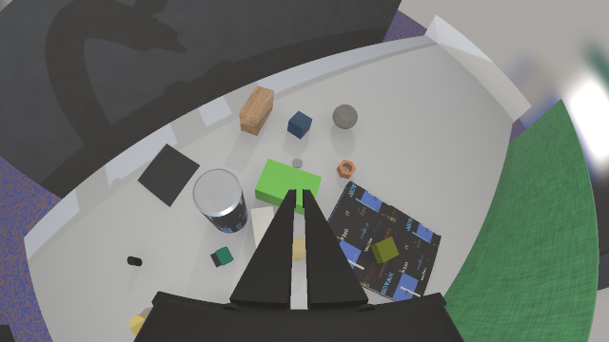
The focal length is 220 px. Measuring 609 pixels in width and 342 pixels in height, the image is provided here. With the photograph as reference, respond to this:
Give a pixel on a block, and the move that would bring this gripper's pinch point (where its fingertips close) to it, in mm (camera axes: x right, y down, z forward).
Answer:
(284, 180), offset (-31, 2, 216)

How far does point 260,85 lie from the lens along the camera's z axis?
52.3 centimetres

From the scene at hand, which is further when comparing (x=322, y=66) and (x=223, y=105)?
(x=322, y=66)

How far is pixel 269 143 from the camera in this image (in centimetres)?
44.9

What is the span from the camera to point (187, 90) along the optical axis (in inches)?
25.97

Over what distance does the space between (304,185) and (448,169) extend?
416 mm

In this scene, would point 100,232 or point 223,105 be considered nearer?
point 100,232

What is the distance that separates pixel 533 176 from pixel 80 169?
1599 mm

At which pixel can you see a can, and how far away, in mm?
(221, 199), 258 mm

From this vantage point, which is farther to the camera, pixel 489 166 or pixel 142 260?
pixel 489 166

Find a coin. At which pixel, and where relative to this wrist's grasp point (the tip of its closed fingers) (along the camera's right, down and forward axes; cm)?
(297, 162), offset (-1.1, -3.1, 28.6)

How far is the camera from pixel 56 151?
1.222ft

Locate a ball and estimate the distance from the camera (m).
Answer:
(299, 249), 0.326 m

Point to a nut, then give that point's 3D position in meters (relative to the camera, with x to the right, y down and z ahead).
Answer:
[346, 165], at (0.087, -0.011, 0.449)

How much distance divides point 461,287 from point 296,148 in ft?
1.889

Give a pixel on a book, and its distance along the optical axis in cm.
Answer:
(374, 225), 38.0 cm

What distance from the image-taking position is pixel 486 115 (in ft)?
2.315

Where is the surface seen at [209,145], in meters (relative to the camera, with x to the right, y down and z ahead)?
(-0.195, -0.052, 0.424)

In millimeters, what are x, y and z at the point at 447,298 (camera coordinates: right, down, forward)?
(393, 351, 444)

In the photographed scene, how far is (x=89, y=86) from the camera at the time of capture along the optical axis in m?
0.365

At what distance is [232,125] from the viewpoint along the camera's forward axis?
454 mm

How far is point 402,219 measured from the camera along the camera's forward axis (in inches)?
15.54

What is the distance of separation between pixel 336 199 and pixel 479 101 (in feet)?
2.887
